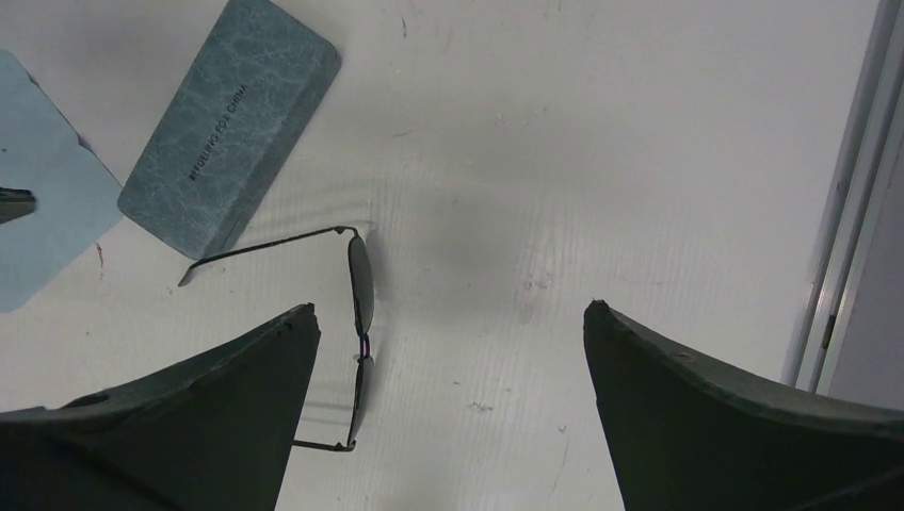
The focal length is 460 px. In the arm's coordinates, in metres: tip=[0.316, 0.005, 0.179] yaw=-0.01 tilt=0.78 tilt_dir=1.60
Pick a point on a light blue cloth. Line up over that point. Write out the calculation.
Light blue cloth: pixel (48, 165)
Where the gripper would land: (462, 260)
Error right in the picture ≈ -0.288 m
Error up in the picture ≈ 0.067 m
Picture right, in the arm's axes = (cos(yaw), sin(yaw)) = (cos(-0.01), sin(-0.01)) = (1.000, -0.010)
Picture up, in the arm's axes = (-sin(yaw), cos(yaw)) = (0.010, 1.000)
Move = error right × picture right + error up × picture up = -0.288 × (1.000, -0.010) + 0.067 × (0.010, 1.000) = (-0.287, 0.070) m
Goal = tip + move = (0.316, 0.005) + (-0.287, 0.070) = (0.029, 0.075) m
Distance to move = √((-0.287)² + 0.070²) = 0.295 m
Already lined up (within 0.02 m)? 0.295 ≥ 0.02, so no
